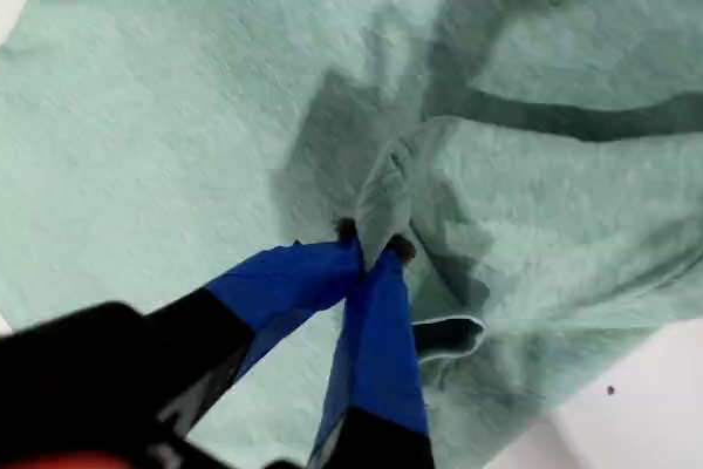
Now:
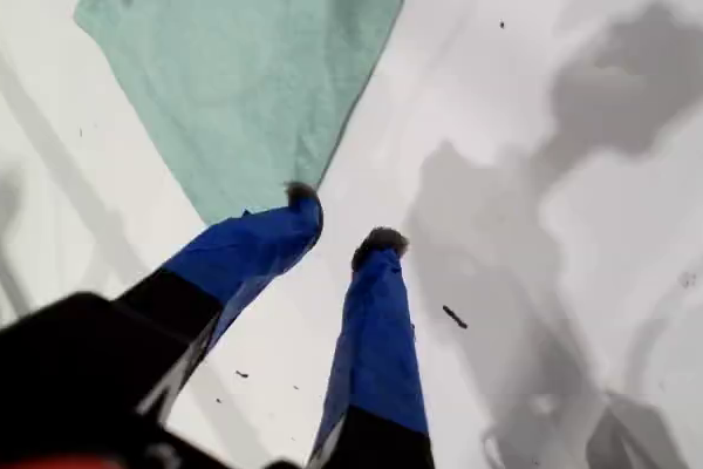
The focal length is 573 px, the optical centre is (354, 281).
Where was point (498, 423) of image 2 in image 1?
out of view
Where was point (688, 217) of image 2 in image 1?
out of view
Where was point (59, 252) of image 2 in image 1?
out of view
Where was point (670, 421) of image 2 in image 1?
out of view
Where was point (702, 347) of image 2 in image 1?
out of view
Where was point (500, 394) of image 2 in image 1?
out of view
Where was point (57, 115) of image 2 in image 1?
out of view
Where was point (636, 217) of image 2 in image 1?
out of view
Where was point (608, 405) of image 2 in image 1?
out of view
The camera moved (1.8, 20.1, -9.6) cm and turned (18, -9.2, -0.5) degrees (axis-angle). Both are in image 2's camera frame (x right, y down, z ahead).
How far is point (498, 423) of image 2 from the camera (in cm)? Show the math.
Match in image 1: out of view, so can't triangulate
Estimated depth ≈ 27.5 cm
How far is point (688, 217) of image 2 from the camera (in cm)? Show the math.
Match in image 1: out of view, so can't triangulate
Estimated depth ≈ 22.2 cm
